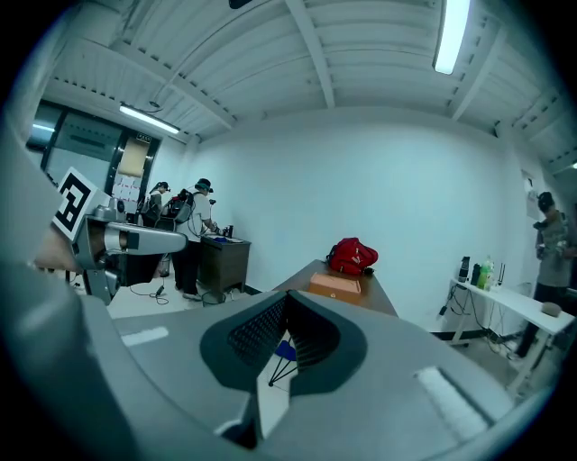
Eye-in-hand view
Q: nearer the camera? point (233, 151) or point (397, 269)
A: Point (397, 269)
Q: what depth is point (324, 258) at
Use metres.
A: 1.38 m
Q: What distance is point (239, 147) from the camera at (metres)?
A: 1.99 m
Q: Is it more than 0.3 m from the camera to point (362, 295)?
A: Yes
Q: How far is point (231, 122) from where the picture was taken (metres)?
A: 2.03 m
